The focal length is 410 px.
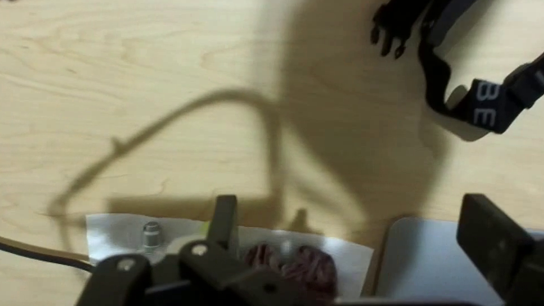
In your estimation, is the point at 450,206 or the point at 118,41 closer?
the point at 118,41

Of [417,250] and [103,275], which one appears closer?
[103,275]

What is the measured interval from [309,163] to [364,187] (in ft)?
0.190

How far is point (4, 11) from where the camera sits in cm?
34.6

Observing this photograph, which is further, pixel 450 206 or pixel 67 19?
pixel 450 206

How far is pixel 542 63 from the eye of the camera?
0.342m

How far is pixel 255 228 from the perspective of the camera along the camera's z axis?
1.309 ft

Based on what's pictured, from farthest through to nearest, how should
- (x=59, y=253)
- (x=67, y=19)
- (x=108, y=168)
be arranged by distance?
(x=59, y=253), (x=108, y=168), (x=67, y=19)

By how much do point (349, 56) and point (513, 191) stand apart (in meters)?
0.205

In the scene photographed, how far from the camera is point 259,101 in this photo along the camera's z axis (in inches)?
14.39

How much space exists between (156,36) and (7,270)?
0.287 metres

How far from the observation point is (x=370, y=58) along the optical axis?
0.354m

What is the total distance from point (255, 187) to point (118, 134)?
134mm

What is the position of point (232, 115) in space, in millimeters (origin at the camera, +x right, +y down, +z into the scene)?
(-35, -33, 369)

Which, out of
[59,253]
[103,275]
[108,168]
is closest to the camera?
[103,275]

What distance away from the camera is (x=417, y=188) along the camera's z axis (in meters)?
0.388

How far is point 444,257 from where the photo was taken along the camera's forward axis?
15.88 inches

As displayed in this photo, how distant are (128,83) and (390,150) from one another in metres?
0.241

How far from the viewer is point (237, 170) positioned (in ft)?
1.259

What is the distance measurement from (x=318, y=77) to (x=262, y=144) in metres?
0.078

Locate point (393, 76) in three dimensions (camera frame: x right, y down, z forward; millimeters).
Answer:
(105, -66, 358)

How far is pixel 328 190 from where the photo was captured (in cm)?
38.9

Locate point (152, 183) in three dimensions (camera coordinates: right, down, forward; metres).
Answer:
(-0.113, 0.029, 0.388)
